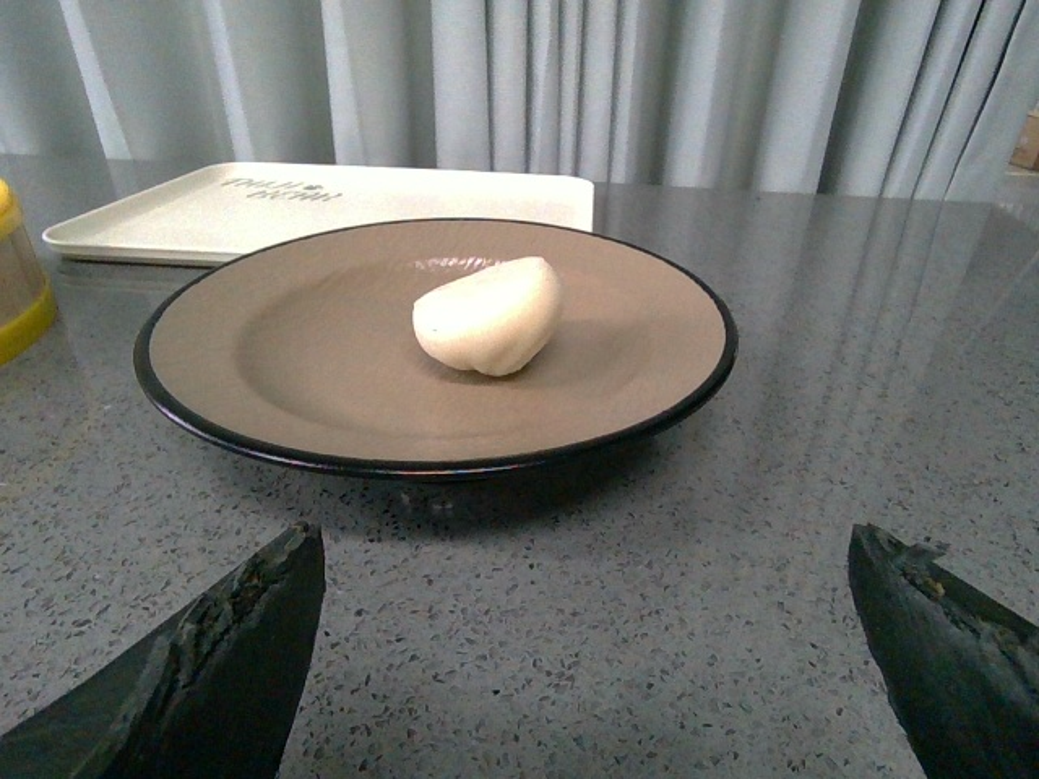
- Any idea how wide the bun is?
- Approximately 0.054 m
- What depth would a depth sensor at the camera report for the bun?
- Approximately 0.231 m
